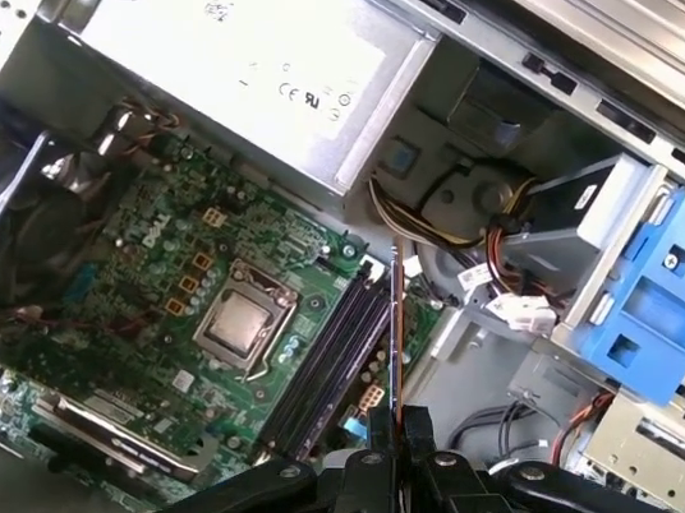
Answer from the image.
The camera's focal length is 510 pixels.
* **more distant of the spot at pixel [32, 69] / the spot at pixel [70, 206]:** The spot at pixel [70, 206].
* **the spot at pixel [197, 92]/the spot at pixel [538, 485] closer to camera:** The spot at pixel [538, 485].
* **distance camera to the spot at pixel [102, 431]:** 28.7 cm.
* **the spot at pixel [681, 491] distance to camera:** 20.8 cm.
